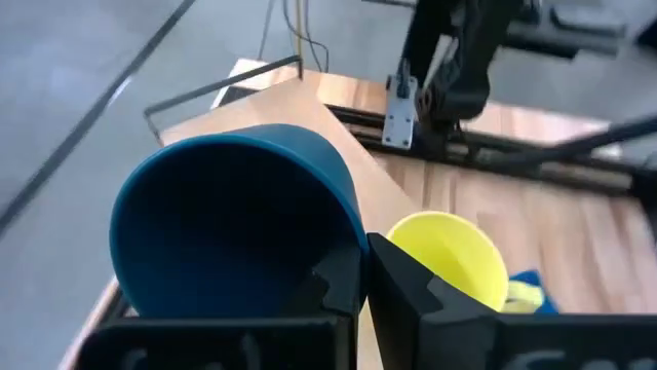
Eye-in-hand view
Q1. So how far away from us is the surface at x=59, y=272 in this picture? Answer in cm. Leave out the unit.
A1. 128.5

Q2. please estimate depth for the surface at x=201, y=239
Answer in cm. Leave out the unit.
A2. 13.7

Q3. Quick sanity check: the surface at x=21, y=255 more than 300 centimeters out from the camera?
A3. no

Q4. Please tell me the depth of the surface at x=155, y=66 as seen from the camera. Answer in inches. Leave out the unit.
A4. 80.4

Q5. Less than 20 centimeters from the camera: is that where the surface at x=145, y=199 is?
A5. yes

